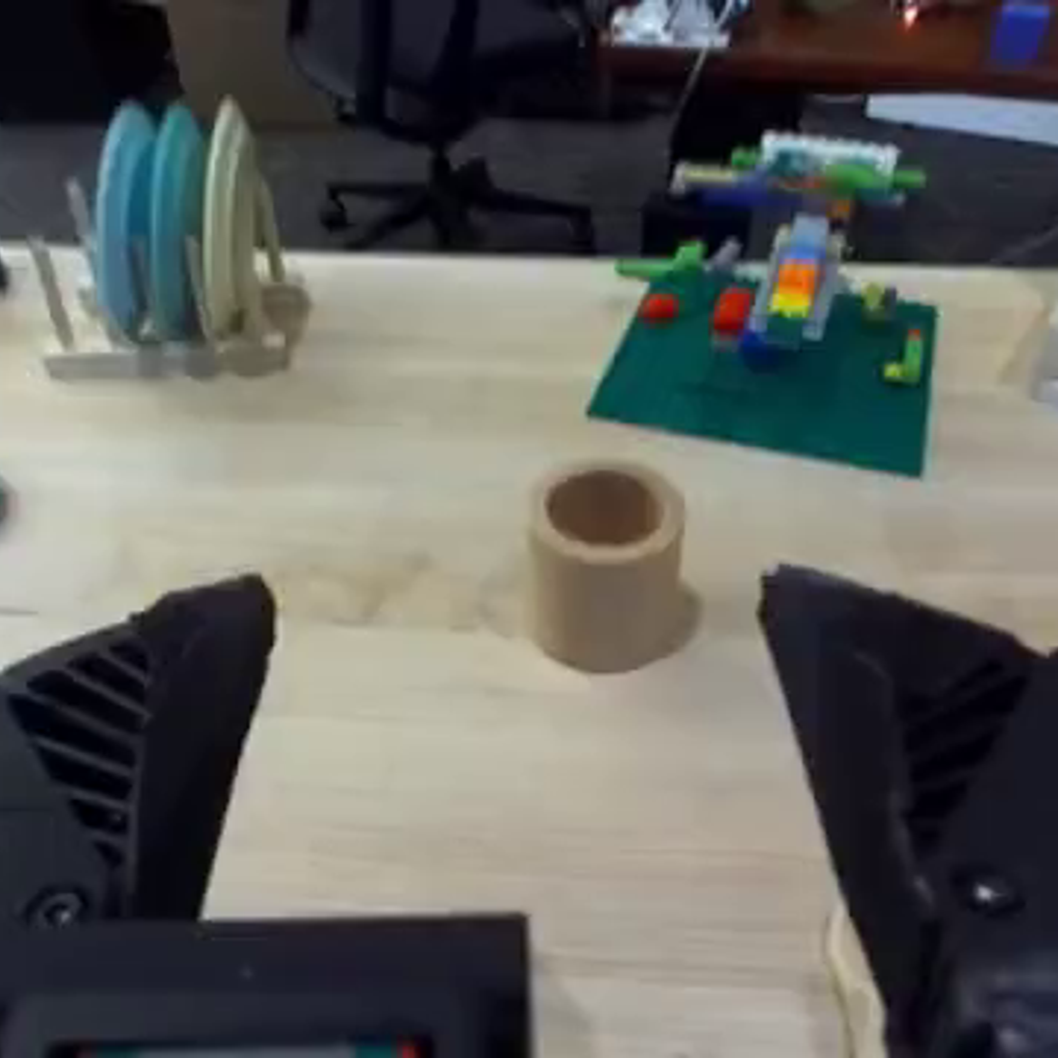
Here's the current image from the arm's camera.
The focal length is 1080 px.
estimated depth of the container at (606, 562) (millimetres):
371
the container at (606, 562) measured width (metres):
0.05
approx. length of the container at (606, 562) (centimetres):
8
